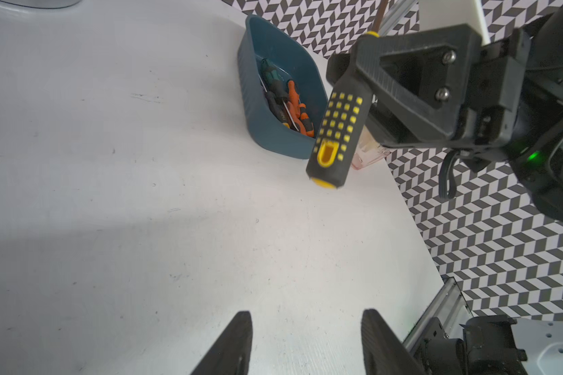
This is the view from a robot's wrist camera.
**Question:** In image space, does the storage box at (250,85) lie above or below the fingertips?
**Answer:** The storage box at (250,85) appears above the fingertips in the picture.

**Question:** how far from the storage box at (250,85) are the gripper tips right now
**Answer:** The storage box at (250,85) is 316 mm away.

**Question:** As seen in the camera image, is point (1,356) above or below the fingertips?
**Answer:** In the camera image, point (1,356) is below the fingertips.

